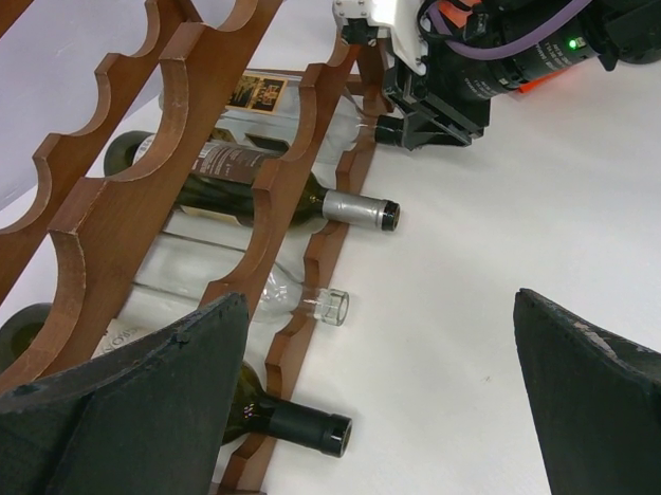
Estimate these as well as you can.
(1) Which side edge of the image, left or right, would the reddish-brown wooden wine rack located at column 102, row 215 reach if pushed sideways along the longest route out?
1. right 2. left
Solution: 1
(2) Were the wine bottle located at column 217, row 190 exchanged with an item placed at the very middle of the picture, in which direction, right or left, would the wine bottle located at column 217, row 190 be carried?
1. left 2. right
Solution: 2
